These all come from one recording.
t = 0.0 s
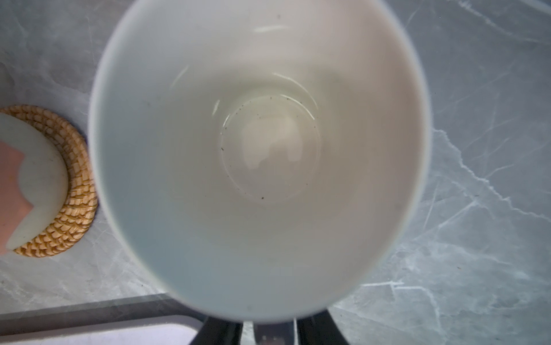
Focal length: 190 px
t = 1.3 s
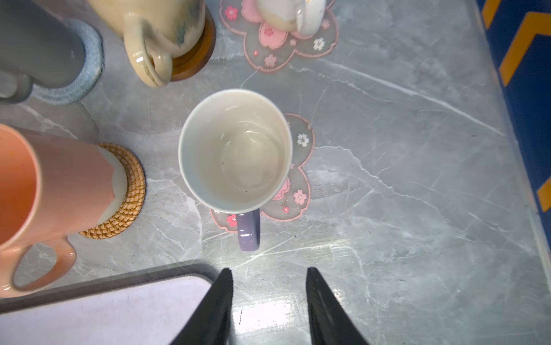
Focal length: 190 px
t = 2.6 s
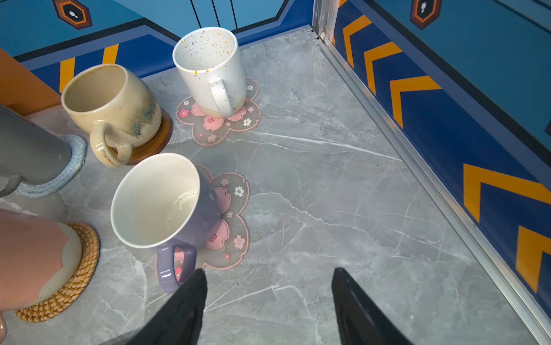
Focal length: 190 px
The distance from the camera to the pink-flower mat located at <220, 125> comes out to 32.5 cm.
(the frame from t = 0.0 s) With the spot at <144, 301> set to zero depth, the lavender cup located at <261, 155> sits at -2.4 cm.
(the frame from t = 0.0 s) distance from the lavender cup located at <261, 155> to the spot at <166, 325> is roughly 13.8 cm
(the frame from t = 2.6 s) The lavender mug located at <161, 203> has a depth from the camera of 25.0 cm.
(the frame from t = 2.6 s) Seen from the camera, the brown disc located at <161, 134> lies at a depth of 31.6 cm.
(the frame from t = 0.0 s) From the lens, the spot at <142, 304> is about 15.4 cm away.
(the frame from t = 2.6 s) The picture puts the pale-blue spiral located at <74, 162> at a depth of 31.5 cm.
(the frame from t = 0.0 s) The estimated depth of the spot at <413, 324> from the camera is 14.3 cm.
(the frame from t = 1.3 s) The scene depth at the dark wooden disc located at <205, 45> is 23.6 cm.
